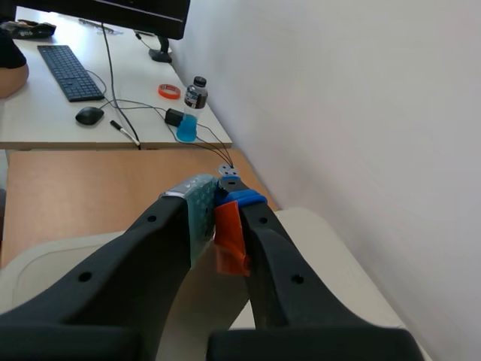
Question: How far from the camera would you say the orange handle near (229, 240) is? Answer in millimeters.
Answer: 106 mm

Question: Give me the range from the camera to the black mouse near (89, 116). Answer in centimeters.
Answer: 90 cm

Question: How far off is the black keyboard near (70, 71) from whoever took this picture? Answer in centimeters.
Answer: 106 cm

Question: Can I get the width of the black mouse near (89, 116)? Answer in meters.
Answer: 0.07 m

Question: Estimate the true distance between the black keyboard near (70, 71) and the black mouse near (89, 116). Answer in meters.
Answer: 0.30 m

